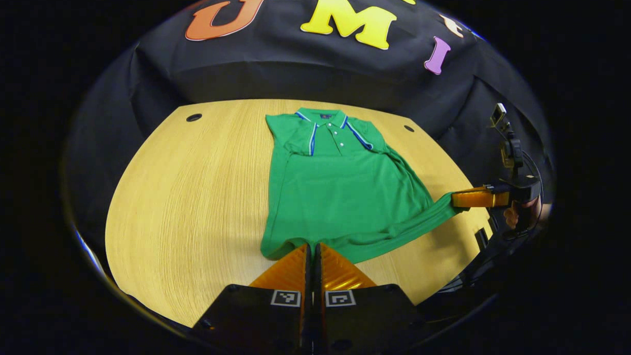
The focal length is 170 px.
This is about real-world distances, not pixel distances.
<question>Please give distance of pixel (245,173) from pixel (269,261). Reply in plain English.</question>
<answer>The segment joining pixel (245,173) and pixel (269,261) has a length of 16.6 cm.</answer>
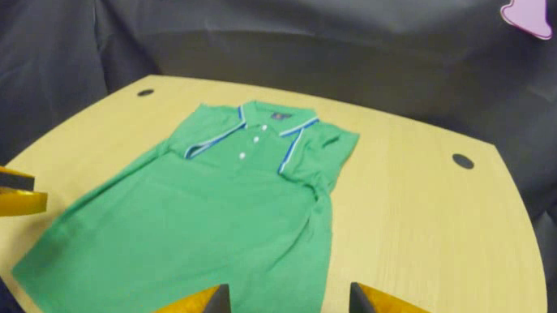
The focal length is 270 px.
<question>Please give distance of pixel (335,117) from pixel (91,298). Reply in plain English.</question>
<answer>The segment joining pixel (335,117) and pixel (91,298) has a length of 59.5 cm.</answer>
